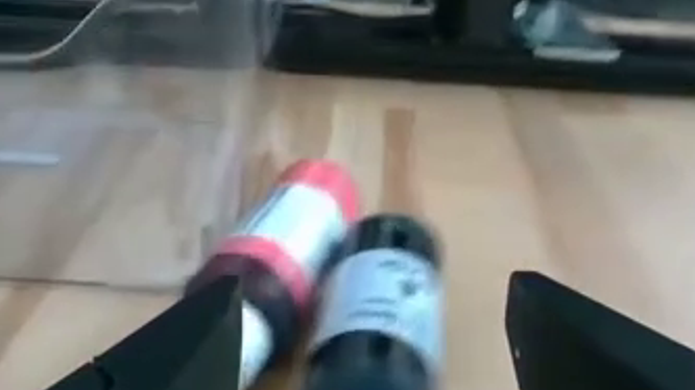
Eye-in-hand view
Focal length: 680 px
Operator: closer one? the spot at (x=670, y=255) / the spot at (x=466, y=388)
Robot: the spot at (x=466, y=388)
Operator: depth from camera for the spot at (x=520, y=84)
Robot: 42.1cm
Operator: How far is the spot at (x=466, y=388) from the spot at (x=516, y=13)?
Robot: 29.0cm
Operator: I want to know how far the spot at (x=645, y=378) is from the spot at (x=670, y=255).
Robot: 21.9cm
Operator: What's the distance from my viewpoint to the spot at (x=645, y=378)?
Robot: 7.2cm
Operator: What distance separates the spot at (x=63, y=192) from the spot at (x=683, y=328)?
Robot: 24.2cm
